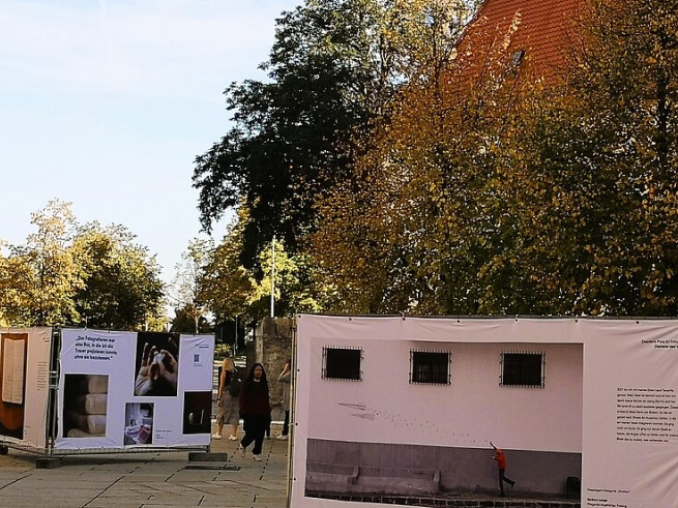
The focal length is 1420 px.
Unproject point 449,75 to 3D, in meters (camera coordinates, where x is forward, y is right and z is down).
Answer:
(35.02, 2.74, -4.43)

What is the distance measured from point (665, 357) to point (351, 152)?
31.1 metres

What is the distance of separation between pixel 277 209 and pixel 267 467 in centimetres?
2447

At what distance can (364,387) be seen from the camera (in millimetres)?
12618

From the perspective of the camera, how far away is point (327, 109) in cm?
4745

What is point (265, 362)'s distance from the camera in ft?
122

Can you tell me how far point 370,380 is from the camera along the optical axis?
12.6m

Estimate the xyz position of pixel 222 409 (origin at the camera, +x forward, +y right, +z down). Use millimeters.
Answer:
(32907, -2683, 3569)

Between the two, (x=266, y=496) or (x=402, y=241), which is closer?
(x=266, y=496)

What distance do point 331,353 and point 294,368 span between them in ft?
1.24

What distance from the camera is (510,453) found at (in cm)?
1202

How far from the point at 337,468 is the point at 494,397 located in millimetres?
1570

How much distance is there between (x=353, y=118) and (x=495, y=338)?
117ft

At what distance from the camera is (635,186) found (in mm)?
25200

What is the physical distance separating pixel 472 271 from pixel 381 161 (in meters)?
6.66

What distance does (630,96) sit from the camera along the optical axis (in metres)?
25.2

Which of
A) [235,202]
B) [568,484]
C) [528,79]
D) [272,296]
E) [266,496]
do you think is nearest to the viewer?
[568,484]

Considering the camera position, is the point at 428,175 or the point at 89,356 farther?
the point at 428,175

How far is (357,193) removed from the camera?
125ft

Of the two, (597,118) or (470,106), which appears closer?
(597,118)

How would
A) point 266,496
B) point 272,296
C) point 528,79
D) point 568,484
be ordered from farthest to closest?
point 272,296 → point 528,79 → point 266,496 → point 568,484

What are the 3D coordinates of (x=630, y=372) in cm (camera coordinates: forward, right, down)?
(1159, 240, 98)

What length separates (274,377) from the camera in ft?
123
